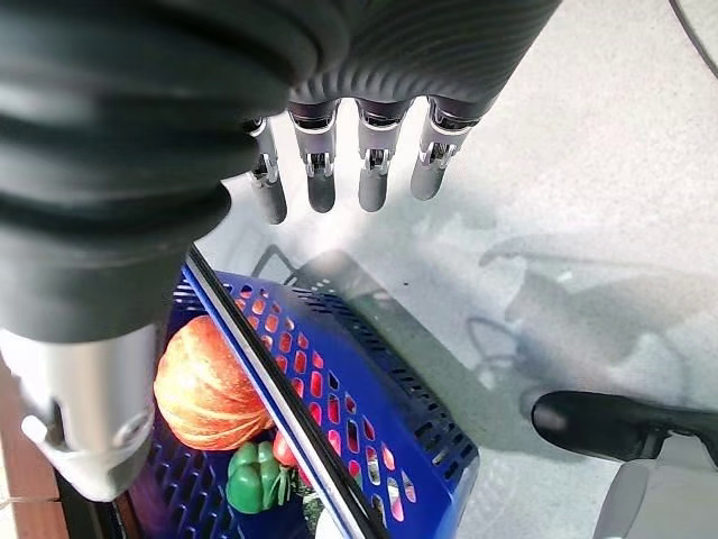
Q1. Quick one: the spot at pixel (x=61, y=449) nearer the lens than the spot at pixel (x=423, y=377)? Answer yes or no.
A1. yes

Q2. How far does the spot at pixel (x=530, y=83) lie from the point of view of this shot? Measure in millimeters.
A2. roughly 501 millimetres

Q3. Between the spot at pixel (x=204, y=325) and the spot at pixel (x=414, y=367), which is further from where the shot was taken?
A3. the spot at pixel (x=414, y=367)

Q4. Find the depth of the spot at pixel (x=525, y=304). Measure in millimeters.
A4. roughly 498 millimetres

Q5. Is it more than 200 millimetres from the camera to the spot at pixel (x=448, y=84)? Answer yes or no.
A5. no

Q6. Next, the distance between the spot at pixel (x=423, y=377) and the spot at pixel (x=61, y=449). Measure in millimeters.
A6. roughly 534 millimetres

